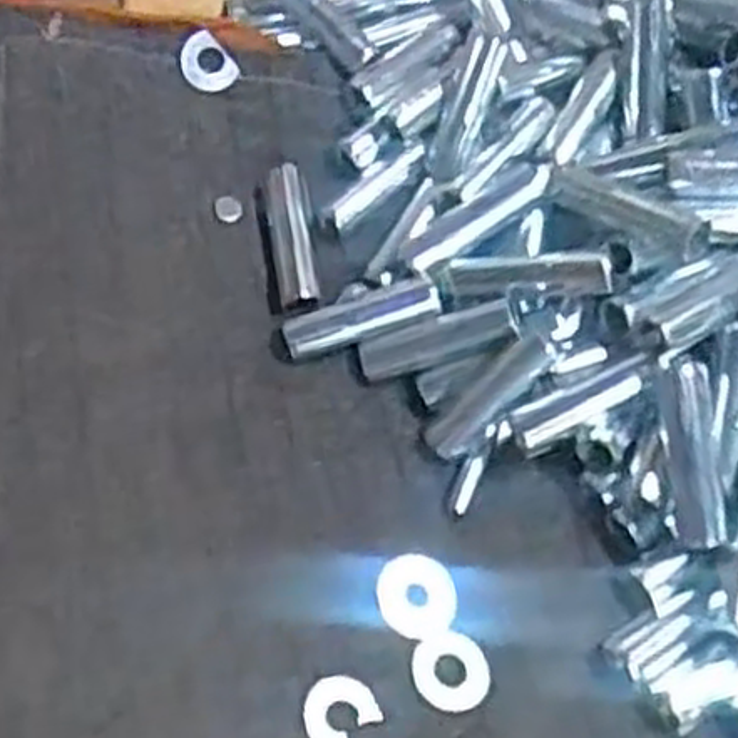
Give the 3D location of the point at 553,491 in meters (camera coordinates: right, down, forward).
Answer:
(0.048, 0.031, 0.331)

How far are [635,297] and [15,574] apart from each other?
0.569 ft

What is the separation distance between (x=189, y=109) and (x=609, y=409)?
148 millimetres

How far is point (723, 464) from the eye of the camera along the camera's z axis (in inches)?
12.68

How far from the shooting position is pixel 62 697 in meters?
0.286

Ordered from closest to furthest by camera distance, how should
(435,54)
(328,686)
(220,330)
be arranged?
1. (328,686)
2. (220,330)
3. (435,54)

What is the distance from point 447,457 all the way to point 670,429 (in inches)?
2.25

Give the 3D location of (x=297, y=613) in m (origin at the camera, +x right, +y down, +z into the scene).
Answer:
(-0.019, 0.060, 0.309)

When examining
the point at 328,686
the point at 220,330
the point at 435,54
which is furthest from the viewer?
the point at 435,54

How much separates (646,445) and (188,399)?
0.120m

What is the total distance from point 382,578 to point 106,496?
0.074 meters

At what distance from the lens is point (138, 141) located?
0.345 metres

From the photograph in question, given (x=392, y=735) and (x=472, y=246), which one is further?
(x=472, y=246)

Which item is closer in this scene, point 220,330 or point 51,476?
point 51,476

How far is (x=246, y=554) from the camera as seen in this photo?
0.312 m

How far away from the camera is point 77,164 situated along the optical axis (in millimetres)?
337

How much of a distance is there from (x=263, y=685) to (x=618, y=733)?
86mm

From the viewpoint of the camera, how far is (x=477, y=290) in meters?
0.332

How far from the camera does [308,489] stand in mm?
322

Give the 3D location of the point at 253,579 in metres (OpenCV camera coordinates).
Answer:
(-0.030, 0.053, 0.310)

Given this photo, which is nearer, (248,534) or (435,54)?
(248,534)

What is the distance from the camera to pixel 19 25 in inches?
13.15

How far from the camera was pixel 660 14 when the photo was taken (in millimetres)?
350
